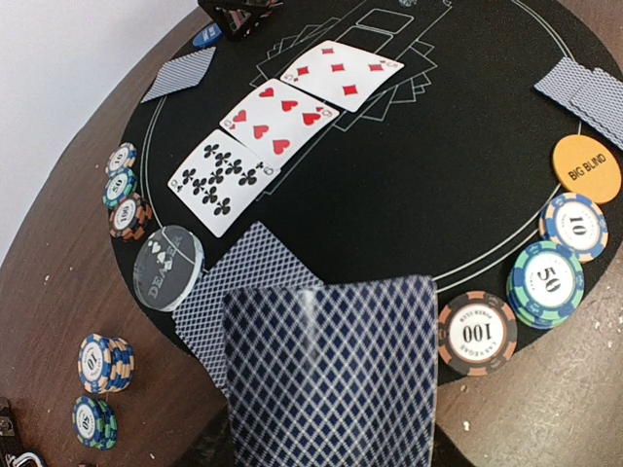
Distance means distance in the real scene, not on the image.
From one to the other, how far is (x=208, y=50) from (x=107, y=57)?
19.2 centimetres

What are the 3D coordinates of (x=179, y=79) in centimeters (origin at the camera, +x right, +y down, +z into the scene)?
(-15.3, -17.8, 30.4)

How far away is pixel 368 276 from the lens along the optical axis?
0.170m

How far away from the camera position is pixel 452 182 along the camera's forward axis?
17.5 centimetres

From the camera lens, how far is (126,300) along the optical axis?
0.221 meters

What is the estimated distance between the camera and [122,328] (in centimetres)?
21.3

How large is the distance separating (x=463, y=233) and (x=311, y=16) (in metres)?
0.273

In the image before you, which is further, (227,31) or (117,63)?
(117,63)

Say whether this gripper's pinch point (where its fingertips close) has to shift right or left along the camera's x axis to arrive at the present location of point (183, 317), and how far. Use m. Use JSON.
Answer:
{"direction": "left", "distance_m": 0.087}

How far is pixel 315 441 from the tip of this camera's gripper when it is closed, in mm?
37

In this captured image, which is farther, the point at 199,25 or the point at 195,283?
the point at 199,25

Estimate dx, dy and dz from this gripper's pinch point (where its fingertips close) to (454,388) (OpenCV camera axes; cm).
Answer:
(6.4, 1.8, 4.6)

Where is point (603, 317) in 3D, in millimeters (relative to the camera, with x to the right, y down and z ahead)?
(148, 39, 125)

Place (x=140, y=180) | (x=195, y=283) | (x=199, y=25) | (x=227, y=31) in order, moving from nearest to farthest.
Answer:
(x=195, y=283) < (x=140, y=180) < (x=227, y=31) < (x=199, y=25)

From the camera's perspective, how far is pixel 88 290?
24.0 centimetres

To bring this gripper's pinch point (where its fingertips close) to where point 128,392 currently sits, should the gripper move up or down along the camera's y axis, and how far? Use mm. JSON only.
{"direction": "down", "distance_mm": 54}

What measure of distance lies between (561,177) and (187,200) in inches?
9.89

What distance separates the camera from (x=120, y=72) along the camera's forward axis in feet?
1.248

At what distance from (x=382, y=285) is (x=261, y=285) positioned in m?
0.132

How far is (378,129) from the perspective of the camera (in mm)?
204

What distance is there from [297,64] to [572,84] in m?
0.223

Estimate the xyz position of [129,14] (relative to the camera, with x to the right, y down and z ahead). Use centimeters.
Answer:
(-27.4, -33.1, 33.8)

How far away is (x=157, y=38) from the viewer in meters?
0.394

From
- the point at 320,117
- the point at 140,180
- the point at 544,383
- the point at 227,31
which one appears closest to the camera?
the point at 544,383

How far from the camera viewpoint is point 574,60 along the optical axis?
178 mm

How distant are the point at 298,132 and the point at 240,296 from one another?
183mm

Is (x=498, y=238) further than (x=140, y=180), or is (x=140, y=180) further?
(x=140, y=180)
